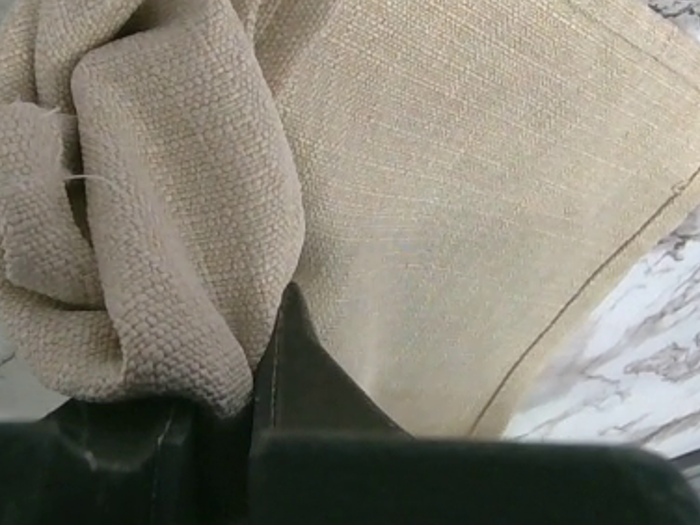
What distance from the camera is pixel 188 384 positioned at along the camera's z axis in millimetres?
86

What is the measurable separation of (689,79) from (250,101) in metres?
0.150

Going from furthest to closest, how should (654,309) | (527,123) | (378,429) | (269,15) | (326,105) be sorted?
(654,309)
(527,123)
(326,105)
(269,15)
(378,429)

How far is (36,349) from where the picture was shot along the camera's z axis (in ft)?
0.302

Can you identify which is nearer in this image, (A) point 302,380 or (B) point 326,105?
(A) point 302,380

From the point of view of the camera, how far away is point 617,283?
26.2 cm

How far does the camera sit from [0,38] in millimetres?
97

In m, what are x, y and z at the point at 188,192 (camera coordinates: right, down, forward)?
(-0.022, -0.010, 0.099)

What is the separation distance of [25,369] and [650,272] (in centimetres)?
21.9

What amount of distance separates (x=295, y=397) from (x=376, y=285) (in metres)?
0.109

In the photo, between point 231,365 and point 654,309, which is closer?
point 231,365

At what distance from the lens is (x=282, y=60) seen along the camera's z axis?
128mm

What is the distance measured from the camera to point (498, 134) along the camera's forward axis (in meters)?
0.180

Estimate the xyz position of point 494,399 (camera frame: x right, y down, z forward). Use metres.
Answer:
(0.052, 0.050, 0.279)

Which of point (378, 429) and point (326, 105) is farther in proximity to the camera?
point (326, 105)

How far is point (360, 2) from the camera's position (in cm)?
13.2

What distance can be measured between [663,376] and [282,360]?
12.13 inches

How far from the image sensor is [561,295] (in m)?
0.251

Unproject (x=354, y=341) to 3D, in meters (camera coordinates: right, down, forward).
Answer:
(0.001, 0.022, 0.206)

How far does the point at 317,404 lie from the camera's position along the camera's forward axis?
8.5 cm

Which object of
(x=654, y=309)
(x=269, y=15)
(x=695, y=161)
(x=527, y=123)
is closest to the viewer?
(x=269, y=15)

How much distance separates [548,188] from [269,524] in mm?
187

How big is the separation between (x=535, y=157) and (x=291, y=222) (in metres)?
0.107
